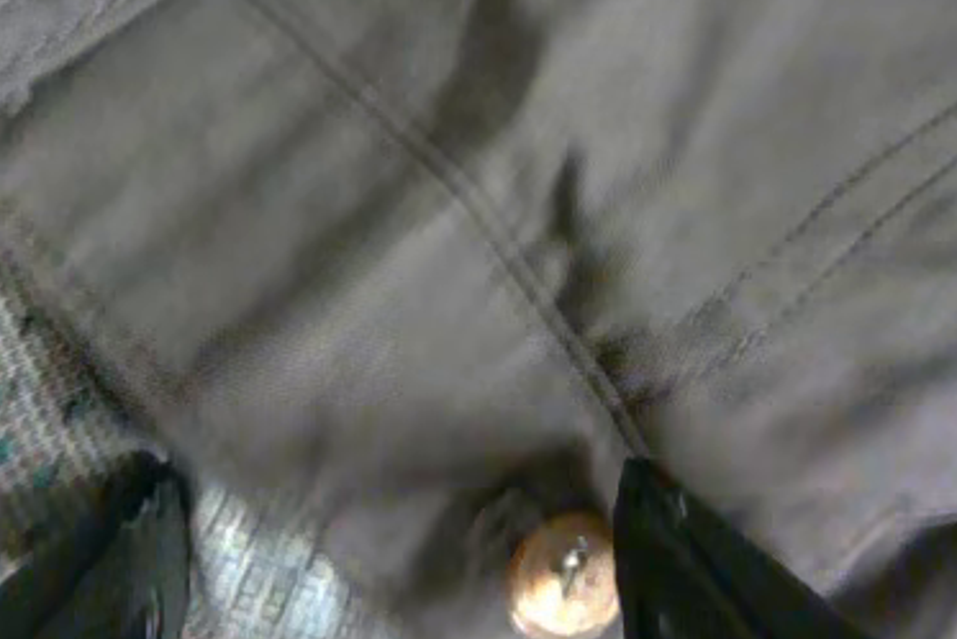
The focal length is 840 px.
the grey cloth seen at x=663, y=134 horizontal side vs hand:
Right
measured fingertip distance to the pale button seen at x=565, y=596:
24 millimeters
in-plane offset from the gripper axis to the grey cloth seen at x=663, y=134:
38 millimeters right; 30 millimeters up
